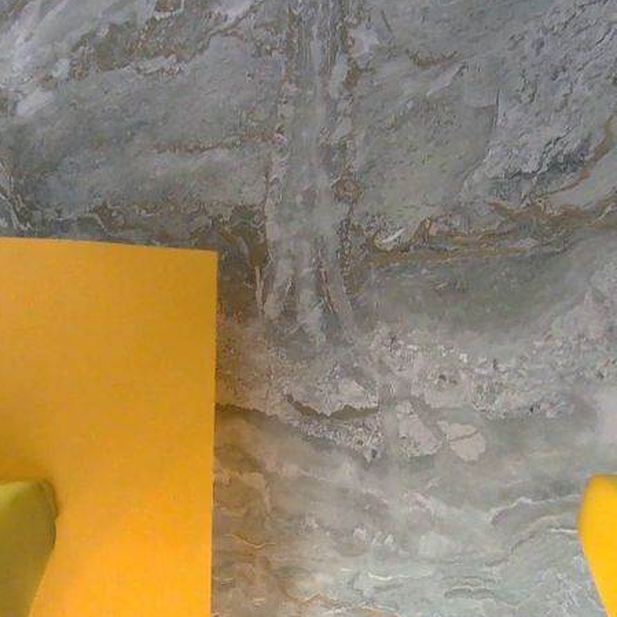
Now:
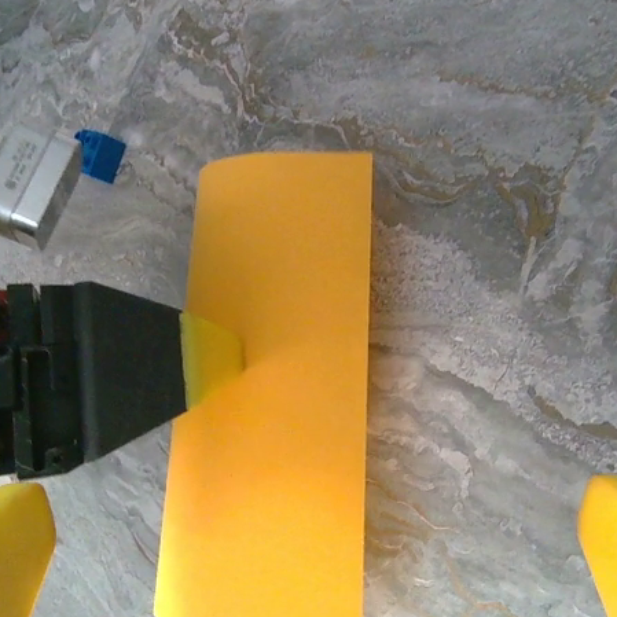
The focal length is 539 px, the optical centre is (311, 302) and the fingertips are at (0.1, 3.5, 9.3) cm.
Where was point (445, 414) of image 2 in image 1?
[236, 442]
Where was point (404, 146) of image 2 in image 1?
[147, 217]
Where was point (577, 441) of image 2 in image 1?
[332, 429]
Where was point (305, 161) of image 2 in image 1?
[68, 249]
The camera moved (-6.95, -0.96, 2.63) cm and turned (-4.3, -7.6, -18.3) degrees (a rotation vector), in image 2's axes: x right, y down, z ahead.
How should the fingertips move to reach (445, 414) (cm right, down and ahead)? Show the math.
In image 1: (236, 442)
Lens distortion: small
With the camera's turn undone = (236, 442) rotated by (4.3, 7.6, 18.3) degrees = (275, 380)
Parallax in x = 275 - 445 = -170 px
Pixels from centre = 275 - 311 = -36 px
Depth = (focal length · move right - pixels from centre · move ahead) / parallax = (539 · (-6.95) - (-36) · 2.63) / (-170) = (-3746.05 - (-94.68)) / (-170) = -3651.37 / (-170) = 21.5 cm
Right of the camera = (x - centre x) · depth / focal length = (445 - 311) · 21.5 / 539 = 5.3 cm
Down from the camera = (y - centre y) · depth / focal length = (414 - 302) · 21.5 / 539 = 4.5 cm
Offset = (right, down, depth) - fingertips = (5.3, 4.5, 21.5) - (0.1, 3.5, 9.3) = (5.2, 1.0, 12.2) cm
Between the fingers? no
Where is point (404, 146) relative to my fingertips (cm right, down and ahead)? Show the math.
In image 1: (147, 217)
Lens distortion: small
With the camera's turn undone = (147, 217) rotated by (4.3, 7.6, 18.3) degrees = (260, 143)
Parallax in x = 260 - 404 = -144 px
Pixels from centre = 260 - 311 = -51 px
Depth = (focal length · move right - pixels from centre · move ahead) / parallax = (539 · (-6.95) - (-51) · 2.63) / (-144) = (-3746.05 - (-134.13)) / (-144) = -3611.92 / (-144) = 25.1 cm
Right of the camera = (x - centre x) · depth / focal length = (404 - 311) · 25.1 / 539 = 4.3 cm
Down from the camera = (y - centre y) · depth / focal length = (146 - 302) · 25.1 / 539 = -7.3 cm
Offset = (right, down, depth) - fingertips = (4.3, -7.3, 25.1) - (0.1, 3.5, 9.3) = (4.2, -10.8, 15.8) cm
Between the fingers? no
